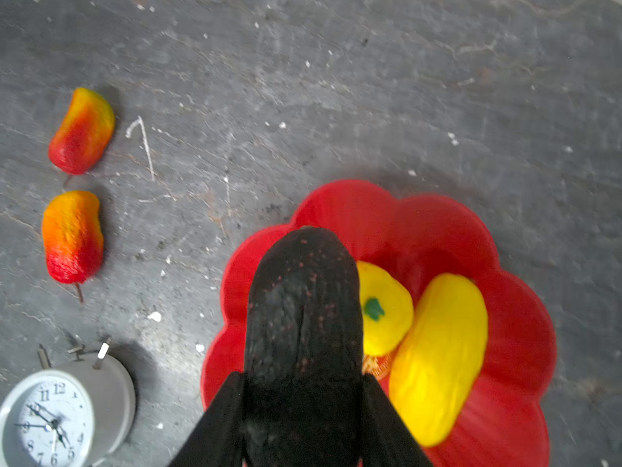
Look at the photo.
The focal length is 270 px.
Taking depth into account, what's the distance between the round yellow fruit located at (384, 312) and the spot located at (304, 308) in m? About 0.127 m.
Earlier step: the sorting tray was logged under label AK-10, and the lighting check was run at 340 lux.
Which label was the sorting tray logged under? AK-10
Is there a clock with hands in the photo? Yes, there is a clock with hands in view.
How far is pixel (77, 68) to the long yellow fruit located at (440, 356) in m? About 0.443 m.
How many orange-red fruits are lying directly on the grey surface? Two orange-red fruits are lying on the grey surface.
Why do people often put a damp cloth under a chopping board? It stops the board from slipping while they cut.
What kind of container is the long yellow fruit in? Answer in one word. Bowl
